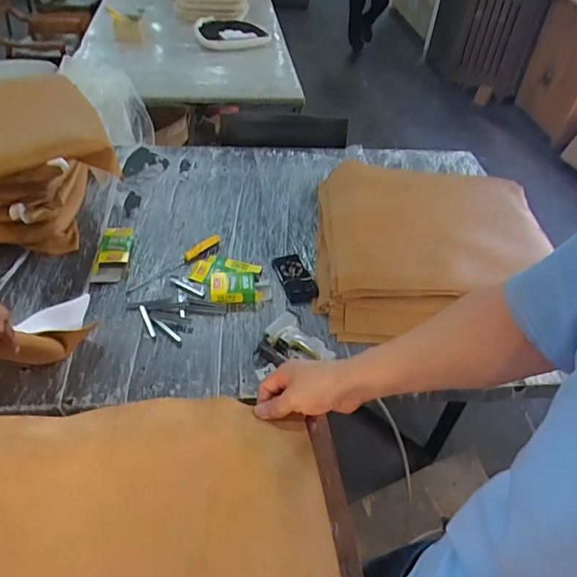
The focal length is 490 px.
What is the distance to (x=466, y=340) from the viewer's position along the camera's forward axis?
0.480m

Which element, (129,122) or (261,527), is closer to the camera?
(261,527)

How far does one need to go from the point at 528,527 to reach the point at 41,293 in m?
1.224

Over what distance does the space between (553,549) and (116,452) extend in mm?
454

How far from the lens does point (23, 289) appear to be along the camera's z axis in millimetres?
1215

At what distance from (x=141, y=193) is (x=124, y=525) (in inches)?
48.28

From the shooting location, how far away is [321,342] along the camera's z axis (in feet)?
3.714

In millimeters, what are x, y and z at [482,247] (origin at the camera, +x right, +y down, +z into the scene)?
(532, -111, 1342)

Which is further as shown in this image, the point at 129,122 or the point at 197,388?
the point at 129,122

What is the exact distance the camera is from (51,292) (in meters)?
1.224

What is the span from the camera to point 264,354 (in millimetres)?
1102

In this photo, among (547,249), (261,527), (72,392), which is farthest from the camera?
(547,249)

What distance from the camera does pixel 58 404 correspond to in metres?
0.993

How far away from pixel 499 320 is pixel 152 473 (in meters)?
0.391

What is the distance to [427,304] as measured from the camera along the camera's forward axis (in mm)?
1189

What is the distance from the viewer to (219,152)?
5.787ft

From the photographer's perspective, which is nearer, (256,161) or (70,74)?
(256,161)

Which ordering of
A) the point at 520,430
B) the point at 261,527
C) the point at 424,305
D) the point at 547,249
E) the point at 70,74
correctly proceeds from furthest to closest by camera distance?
1. the point at 70,74
2. the point at 520,430
3. the point at 547,249
4. the point at 424,305
5. the point at 261,527

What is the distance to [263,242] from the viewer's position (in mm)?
1419

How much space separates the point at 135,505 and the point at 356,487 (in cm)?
130.3

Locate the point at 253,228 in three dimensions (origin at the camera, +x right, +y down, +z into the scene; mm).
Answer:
(-101, -175, 1442)

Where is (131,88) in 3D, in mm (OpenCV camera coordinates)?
(-730, -933, 2282)

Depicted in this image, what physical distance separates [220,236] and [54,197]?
446 millimetres
